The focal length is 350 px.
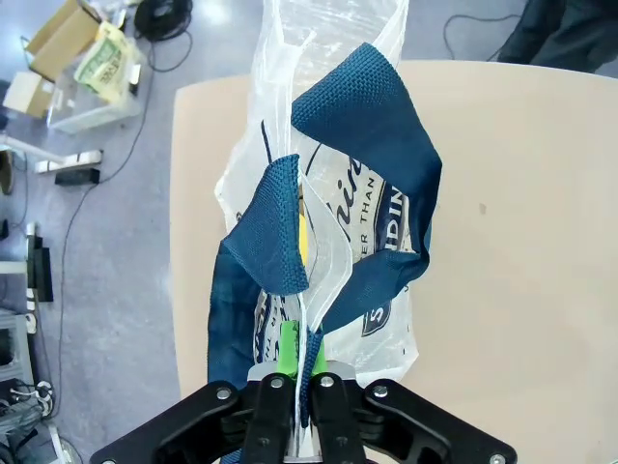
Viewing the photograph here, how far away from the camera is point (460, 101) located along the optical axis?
0.37 m

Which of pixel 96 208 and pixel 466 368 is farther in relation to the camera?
pixel 96 208

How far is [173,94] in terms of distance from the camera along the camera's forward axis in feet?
4.77

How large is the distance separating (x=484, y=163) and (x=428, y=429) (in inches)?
14.43

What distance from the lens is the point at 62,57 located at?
1276 millimetres

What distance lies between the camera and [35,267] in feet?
5.32

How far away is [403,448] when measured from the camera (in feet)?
0.30

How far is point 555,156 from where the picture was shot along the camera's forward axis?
14.09 inches

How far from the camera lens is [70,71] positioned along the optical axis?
1.38 m

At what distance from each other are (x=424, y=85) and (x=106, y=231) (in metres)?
1.64

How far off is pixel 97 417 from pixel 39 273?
0.91m

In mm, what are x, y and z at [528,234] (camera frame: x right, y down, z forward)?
(254, -20, 362)

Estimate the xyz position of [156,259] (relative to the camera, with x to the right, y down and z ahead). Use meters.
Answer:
(-0.715, 0.038, 1.459)

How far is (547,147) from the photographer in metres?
0.36

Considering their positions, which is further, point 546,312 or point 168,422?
point 546,312

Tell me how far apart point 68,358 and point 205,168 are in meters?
1.88

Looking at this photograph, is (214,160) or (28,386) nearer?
(214,160)

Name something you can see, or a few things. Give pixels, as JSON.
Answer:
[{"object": "navy strap handles", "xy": [396, 145]}]
